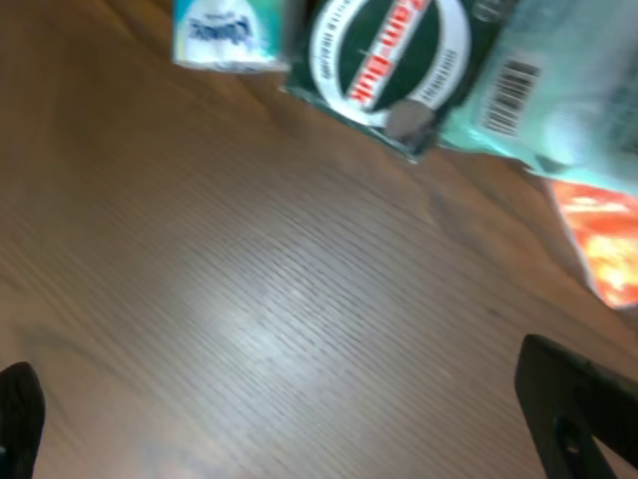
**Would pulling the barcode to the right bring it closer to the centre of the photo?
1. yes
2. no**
2

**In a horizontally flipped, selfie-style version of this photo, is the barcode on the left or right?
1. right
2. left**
2

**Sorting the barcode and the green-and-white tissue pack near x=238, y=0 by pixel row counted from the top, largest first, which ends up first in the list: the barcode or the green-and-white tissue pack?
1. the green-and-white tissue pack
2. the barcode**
2

